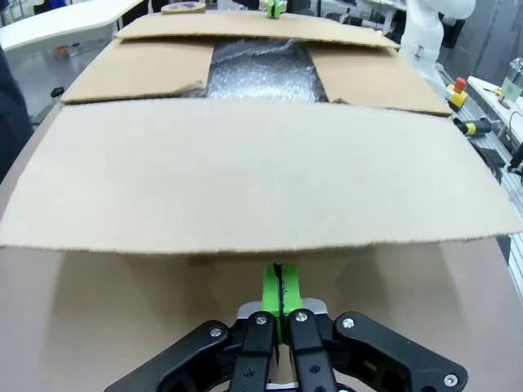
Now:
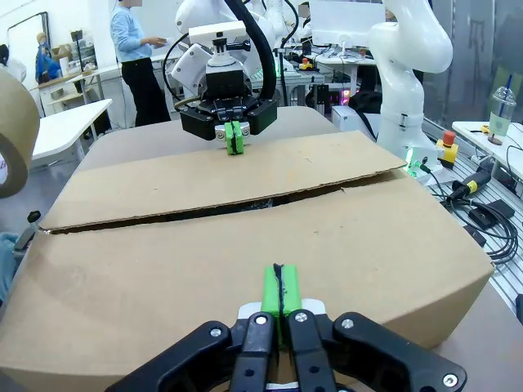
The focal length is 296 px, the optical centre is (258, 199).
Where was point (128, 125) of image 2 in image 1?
hidden
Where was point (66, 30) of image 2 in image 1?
out of view
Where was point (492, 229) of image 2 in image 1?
hidden
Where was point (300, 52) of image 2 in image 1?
out of view
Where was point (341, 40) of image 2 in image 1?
out of view
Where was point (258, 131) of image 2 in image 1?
[291, 12]
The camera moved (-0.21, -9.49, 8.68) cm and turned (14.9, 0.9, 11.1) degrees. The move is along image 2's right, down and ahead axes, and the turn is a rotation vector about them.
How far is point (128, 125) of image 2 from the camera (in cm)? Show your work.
Same point in image 1: hidden, so can't triangulate
Depth by eye ≈ 333.5 cm
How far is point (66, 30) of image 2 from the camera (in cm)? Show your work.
Same point in image 1: out of view, so can't triangulate
Depth by eye ≈ 340.9 cm
